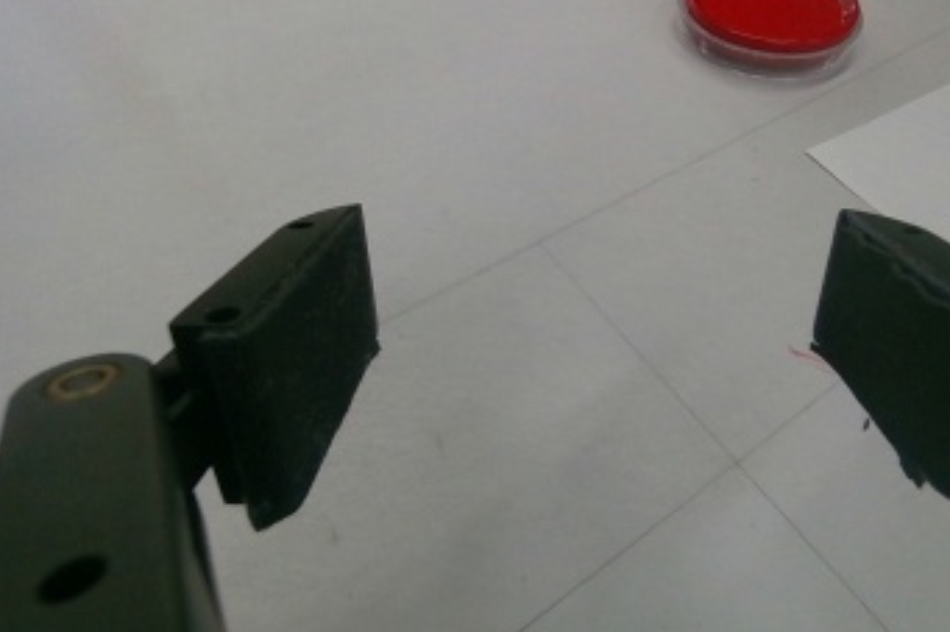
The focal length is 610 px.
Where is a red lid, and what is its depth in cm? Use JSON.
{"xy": [775, 9], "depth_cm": 26.4}
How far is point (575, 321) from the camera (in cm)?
18.3
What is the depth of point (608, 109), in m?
0.24
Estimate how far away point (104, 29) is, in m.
0.27
